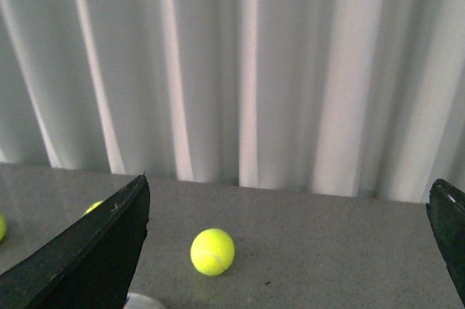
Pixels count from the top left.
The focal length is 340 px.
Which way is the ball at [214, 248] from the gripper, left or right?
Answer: Left
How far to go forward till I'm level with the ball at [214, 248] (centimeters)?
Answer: 25.2cm
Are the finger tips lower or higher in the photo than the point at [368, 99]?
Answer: Lower
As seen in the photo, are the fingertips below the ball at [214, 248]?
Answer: No
